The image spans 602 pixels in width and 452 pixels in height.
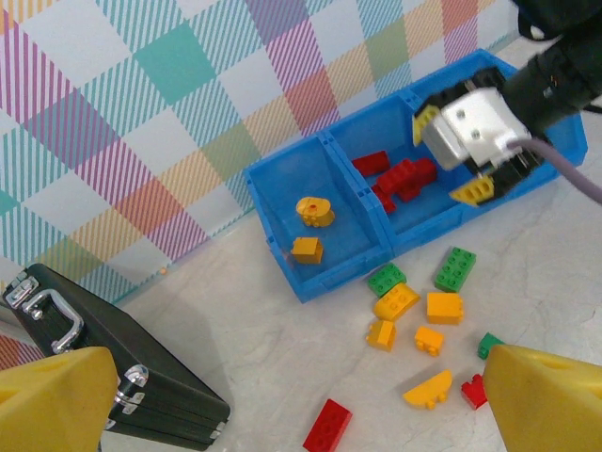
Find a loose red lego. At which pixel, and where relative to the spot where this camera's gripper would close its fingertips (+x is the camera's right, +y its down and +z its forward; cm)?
(327, 426), offset (3.8, 20.6, 35.3)

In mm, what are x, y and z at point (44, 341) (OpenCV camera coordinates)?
(-281, 128, 409)

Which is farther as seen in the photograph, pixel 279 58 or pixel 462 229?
pixel 279 58

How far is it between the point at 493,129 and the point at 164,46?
443 mm

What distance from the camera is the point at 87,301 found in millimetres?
485

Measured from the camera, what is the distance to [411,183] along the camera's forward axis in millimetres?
607

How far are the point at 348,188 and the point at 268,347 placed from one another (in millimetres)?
270

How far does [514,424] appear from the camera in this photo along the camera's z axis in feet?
0.27

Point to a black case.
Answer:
(141, 344)

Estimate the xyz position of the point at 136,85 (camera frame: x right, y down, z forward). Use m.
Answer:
(-0.227, -0.203, 0.525)

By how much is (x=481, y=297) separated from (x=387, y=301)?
0.410 ft

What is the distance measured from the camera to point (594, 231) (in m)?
0.50

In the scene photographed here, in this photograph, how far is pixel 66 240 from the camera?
61.3 cm

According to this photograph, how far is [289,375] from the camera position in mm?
521

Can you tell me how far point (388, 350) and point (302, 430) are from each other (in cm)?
15.2

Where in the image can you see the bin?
(277, 216)

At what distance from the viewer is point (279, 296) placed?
1.979ft

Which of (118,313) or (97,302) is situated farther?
(118,313)

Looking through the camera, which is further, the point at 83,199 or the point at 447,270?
the point at 83,199

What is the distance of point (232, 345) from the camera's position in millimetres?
579
